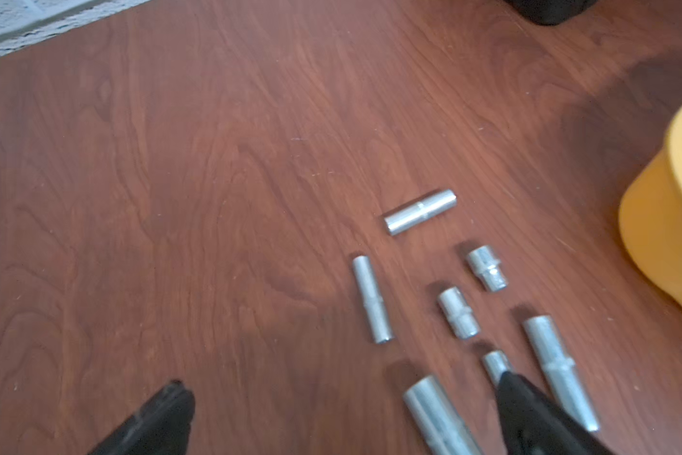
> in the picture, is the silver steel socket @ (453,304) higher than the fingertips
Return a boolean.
true
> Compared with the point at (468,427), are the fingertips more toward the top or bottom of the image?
top
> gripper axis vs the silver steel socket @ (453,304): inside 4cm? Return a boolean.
false
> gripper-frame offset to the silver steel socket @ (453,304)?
5.6cm right, then 3.8cm down, then 7.1cm forward
